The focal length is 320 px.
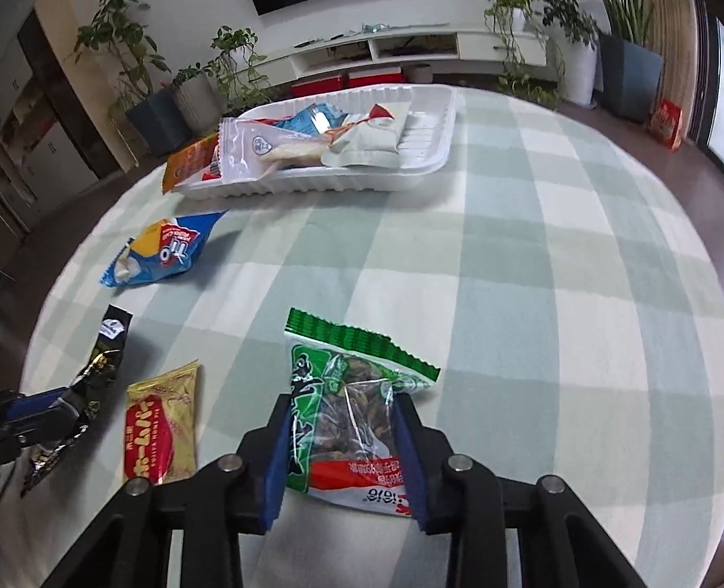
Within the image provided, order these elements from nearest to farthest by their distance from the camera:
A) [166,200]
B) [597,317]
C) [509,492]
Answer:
[509,492] < [597,317] < [166,200]

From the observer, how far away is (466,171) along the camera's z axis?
22.2cm

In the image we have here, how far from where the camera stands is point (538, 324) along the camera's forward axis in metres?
0.140

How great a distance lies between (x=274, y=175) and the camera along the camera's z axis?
0.219 m

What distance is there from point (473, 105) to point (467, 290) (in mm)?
272

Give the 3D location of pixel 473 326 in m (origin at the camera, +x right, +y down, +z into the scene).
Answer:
(0.053, 0.015, 0.145)

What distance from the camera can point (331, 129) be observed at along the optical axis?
0.218 m

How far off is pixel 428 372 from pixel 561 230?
134mm

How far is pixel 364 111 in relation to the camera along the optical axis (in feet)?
1.060

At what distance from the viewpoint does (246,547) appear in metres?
0.099

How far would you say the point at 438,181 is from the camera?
220 millimetres

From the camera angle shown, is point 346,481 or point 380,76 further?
point 380,76

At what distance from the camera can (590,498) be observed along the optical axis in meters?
0.087

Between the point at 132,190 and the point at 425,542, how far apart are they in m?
0.583

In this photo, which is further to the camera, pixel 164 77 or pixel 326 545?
pixel 164 77

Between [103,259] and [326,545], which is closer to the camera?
[326,545]

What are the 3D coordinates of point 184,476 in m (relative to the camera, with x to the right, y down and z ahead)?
(-0.079, 0.081, 0.111)

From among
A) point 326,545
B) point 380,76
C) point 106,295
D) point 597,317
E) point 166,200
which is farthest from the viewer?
point 380,76

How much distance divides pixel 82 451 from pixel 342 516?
186 millimetres

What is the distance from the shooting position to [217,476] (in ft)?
0.214

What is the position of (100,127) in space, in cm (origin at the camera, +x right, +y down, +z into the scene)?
(-217.4, -150.6, 178.9)

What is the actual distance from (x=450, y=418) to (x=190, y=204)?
32.5 centimetres

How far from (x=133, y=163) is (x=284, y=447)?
316.3 cm
